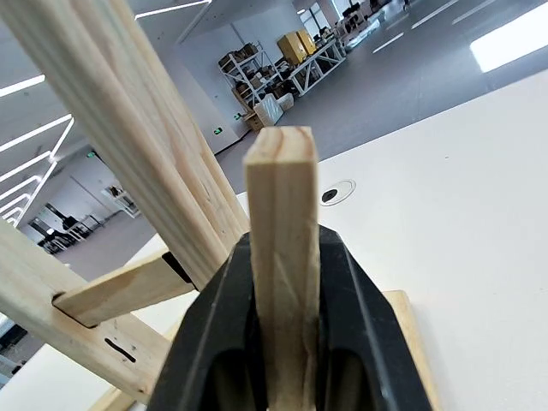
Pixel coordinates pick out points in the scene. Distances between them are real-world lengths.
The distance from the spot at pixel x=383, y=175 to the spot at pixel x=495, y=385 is 24.8 cm.
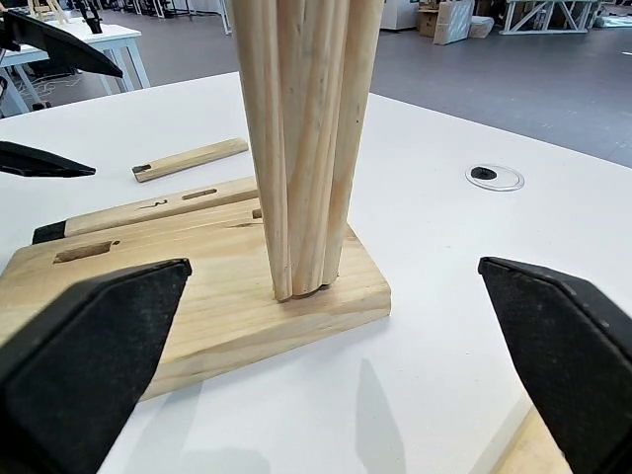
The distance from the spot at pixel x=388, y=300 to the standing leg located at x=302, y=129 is 11.7 cm.
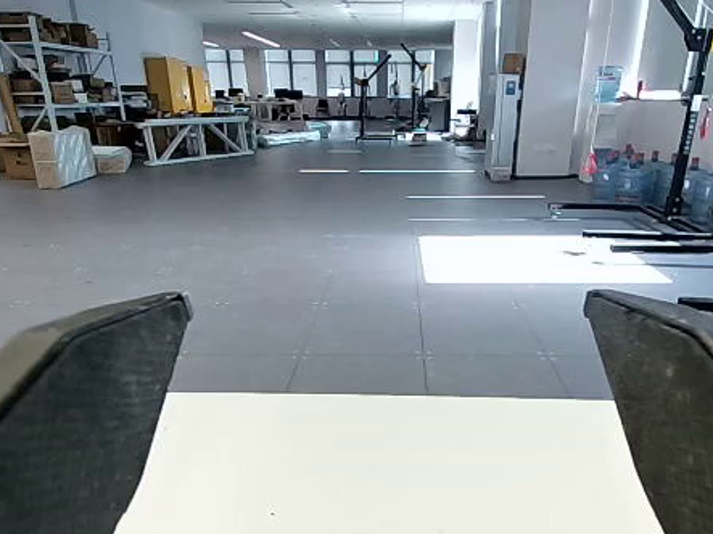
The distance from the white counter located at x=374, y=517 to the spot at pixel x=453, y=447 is 8.5 cm.
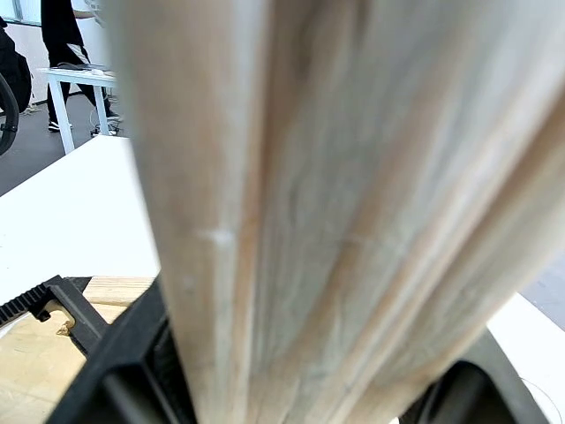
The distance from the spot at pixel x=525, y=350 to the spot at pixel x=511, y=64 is 32.6 cm.
